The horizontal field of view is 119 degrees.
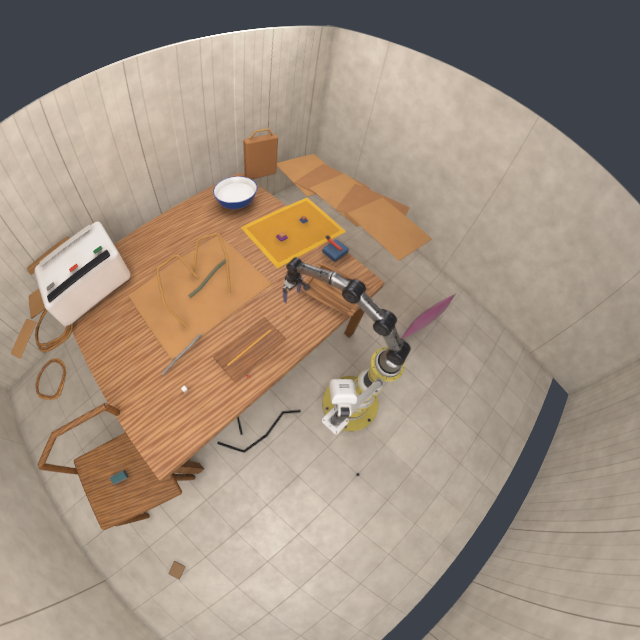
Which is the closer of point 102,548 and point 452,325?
point 102,548

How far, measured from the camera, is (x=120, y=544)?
1459 millimetres

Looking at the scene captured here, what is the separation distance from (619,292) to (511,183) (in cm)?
124.7

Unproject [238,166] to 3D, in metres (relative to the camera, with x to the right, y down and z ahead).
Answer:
(-0.749, -1.410, 2.521)

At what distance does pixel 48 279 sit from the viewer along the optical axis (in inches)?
51.36

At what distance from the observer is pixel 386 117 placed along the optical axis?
7.477ft

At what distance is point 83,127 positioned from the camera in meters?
1.213

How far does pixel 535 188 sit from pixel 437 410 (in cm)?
190.5

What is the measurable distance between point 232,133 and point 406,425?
274.7 centimetres

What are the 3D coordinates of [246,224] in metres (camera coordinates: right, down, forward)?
(-0.503, -0.654, 1.999)

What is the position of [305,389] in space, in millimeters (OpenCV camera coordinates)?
(-108, 516, 2246)

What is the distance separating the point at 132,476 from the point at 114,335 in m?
0.805

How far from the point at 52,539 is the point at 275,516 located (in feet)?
5.488

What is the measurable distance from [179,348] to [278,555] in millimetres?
1514

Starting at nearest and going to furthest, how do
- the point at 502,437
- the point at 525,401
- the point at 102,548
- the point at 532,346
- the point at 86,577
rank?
the point at 86,577 → the point at 102,548 → the point at 502,437 → the point at 525,401 → the point at 532,346

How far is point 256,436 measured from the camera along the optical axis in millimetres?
2031

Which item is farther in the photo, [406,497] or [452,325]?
[452,325]

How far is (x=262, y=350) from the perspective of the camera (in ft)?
5.160

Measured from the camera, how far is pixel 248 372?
1519 mm

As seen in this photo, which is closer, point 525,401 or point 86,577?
point 86,577

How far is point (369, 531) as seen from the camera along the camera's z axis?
1786 millimetres

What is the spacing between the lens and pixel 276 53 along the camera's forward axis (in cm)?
179.3

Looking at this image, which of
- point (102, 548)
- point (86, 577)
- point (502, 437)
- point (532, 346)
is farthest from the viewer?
point (532, 346)
